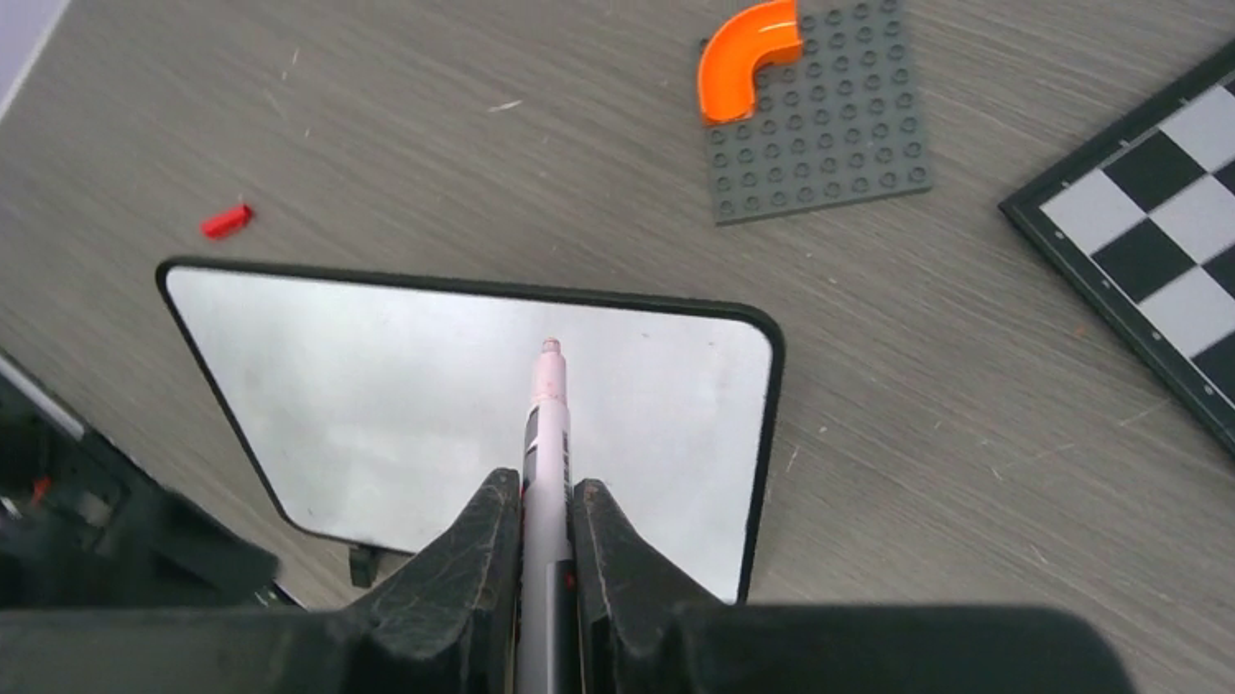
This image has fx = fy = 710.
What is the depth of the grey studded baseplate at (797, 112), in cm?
41.4
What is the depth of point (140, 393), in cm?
55.4
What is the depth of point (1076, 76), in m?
0.411
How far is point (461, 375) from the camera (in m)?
0.329
